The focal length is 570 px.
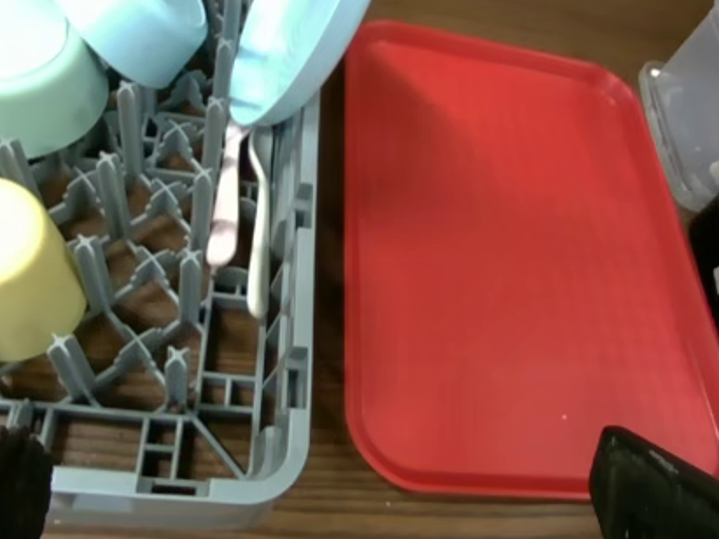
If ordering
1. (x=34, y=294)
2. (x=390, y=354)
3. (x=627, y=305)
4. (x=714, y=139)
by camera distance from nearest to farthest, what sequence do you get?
1. (x=34, y=294)
2. (x=390, y=354)
3. (x=627, y=305)
4. (x=714, y=139)

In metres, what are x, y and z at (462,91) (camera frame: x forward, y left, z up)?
(0.528, -0.094, 0.164)

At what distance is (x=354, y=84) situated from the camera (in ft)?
1.596

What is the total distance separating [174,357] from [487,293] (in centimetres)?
25.7

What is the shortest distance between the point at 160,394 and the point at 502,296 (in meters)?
0.255

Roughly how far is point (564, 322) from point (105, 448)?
0.330 metres

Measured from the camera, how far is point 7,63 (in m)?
0.299

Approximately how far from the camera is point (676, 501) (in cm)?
7.6

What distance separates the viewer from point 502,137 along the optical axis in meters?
0.515

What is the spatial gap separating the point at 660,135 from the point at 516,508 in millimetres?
394

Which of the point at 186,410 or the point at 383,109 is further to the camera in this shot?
the point at 383,109

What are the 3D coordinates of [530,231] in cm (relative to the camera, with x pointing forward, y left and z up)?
(47.4, -13.9, 3.1)

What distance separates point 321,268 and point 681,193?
359 millimetres

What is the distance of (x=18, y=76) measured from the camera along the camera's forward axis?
29.8 centimetres

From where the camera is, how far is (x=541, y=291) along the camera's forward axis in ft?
1.475

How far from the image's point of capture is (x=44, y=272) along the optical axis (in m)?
0.247

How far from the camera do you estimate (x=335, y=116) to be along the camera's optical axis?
47.0 cm

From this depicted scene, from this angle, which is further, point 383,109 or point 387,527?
point 383,109

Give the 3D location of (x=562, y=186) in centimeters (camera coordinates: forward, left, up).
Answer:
(50.8, -17.7, 7.3)

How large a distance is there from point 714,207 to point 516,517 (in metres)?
0.321

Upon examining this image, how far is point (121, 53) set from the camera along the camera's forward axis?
1.108 feet

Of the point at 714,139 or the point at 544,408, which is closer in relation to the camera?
the point at 544,408

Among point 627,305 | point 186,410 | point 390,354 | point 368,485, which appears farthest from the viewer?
point 627,305
